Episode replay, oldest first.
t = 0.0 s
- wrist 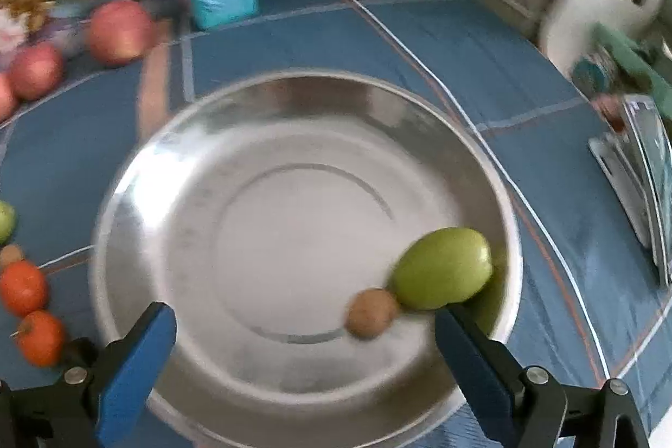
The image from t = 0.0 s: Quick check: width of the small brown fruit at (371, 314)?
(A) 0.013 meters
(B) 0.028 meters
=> (B) 0.028 meters
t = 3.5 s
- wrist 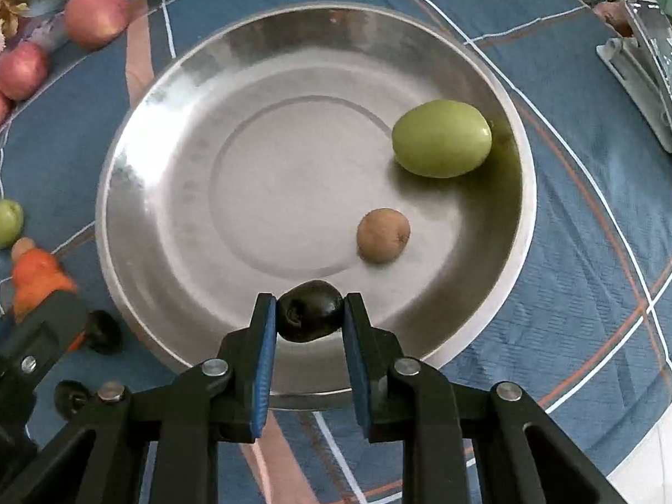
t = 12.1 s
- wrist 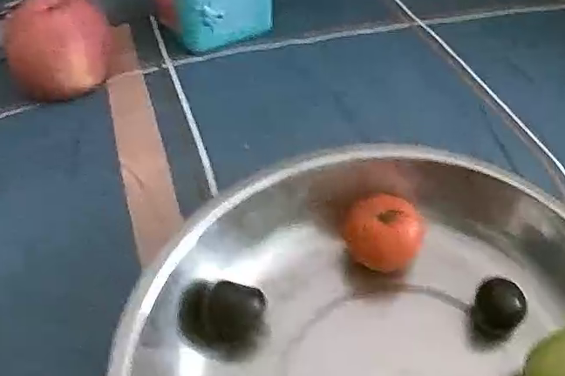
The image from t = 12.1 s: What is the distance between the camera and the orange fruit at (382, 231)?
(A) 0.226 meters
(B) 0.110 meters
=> (A) 0.226 meters
